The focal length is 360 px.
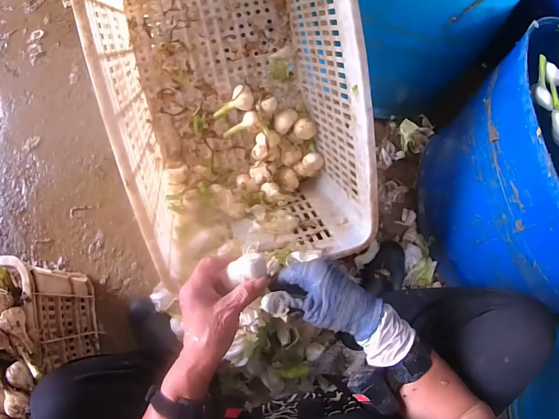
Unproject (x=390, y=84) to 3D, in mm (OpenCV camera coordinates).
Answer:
(265, -288, 772)

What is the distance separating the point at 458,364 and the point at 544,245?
0.746ft

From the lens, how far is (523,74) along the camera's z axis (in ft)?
1.351

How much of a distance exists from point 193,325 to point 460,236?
21.36 inches

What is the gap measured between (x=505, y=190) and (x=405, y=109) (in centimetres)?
43.5

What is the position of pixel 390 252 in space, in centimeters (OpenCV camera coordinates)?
(23.4, 9.2, 72.5)

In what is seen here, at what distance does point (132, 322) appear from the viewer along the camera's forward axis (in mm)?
655

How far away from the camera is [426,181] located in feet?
2.543

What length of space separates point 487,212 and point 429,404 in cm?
35.1

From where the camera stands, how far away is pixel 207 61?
63.0 cm

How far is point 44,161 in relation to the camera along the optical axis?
2.388 ft

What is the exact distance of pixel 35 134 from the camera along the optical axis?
0.738 m

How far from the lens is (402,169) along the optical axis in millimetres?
822

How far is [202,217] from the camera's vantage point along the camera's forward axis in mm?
664

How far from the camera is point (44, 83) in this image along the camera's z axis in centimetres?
78.1

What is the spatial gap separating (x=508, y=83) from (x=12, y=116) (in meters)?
1.134

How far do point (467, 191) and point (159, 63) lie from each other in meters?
0.623

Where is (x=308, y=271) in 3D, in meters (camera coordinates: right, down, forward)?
(0.031, 0.064, 0.362)
